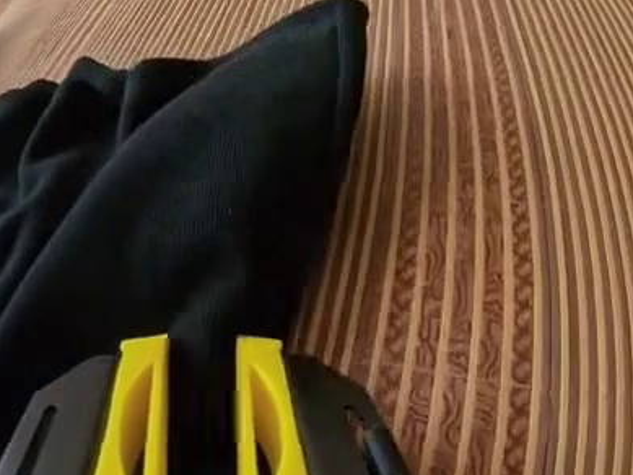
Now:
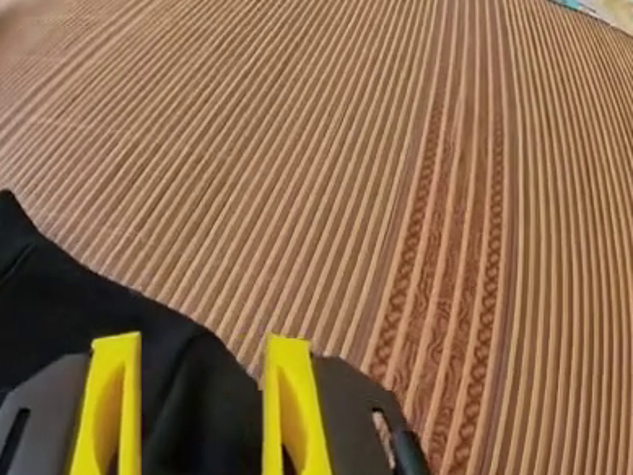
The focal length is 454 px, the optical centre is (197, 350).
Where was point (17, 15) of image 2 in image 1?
[1, 44]
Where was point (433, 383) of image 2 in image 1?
[472, 251]
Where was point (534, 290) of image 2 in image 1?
[561, 137]
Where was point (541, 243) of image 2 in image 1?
[555, 91]
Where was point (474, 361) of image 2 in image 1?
[513, 219]
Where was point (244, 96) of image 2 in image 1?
[221, 42]
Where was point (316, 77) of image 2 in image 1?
[287, 4]
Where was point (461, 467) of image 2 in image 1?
[526, 334]
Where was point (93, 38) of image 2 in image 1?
[73, 39]
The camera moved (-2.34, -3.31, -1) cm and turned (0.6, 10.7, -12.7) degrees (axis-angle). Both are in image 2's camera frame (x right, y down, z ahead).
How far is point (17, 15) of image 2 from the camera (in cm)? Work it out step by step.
Same point in image 1: (1, 44)
Lens distortion: too large to triangulate
Depth by eye ~ 45.7 cm
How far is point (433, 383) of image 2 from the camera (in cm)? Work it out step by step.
Same point in image 1: (472, 251)
Lens distortion: too large to triangulate
Depth by eye ~ 20.8 cm
